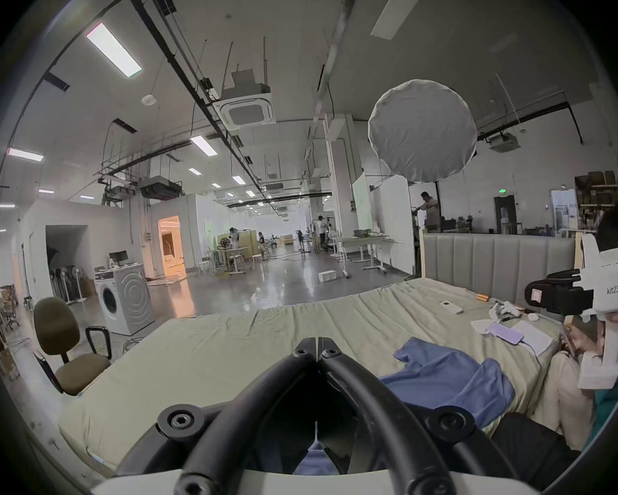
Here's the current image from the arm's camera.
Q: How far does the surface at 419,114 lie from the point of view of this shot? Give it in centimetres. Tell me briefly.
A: About 102 cm from the camera.
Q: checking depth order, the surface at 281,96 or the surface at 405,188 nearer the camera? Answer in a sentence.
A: It's the surface at 405,188.
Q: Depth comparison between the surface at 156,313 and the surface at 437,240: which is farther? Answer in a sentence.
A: The farther one is the surface at 156,313.
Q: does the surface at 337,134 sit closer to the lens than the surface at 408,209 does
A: no
